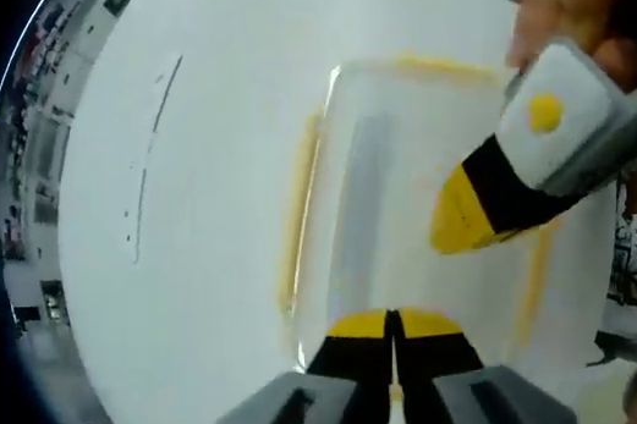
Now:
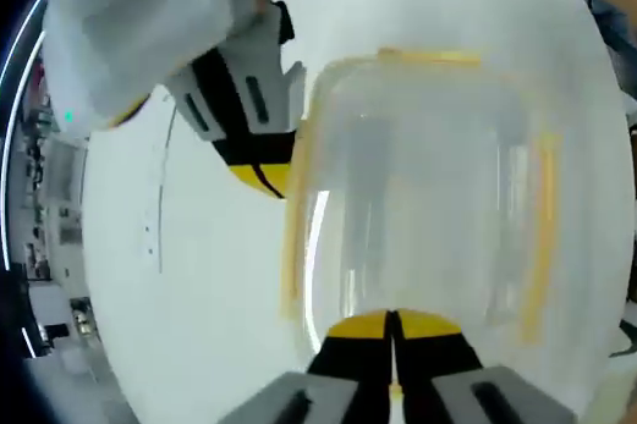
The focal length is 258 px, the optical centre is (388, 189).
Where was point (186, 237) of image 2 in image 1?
[169, 228]
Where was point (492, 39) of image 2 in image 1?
[496, 57]
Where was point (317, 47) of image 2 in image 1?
[324, 45]
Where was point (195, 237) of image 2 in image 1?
[179, 228]
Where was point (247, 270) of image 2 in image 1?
[234, 267]
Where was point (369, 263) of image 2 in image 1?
[364, 266]
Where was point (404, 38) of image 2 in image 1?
[412, 47]
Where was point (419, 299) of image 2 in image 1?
[412, 304]
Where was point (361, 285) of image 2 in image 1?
[354, 289]
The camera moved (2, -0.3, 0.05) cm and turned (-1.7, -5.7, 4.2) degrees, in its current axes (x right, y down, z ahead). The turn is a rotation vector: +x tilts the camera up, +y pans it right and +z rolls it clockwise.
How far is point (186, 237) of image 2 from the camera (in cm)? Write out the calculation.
Match in image 1: (169, 228)
Lens distortion: too large to triangulate
Depth by eye ≈ 23.2 cm
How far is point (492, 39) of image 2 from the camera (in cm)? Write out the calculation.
Match in image 1: (496, 57)
Lens distortion: too large to triangulate
Depth by eye ≈ 20.3 cm
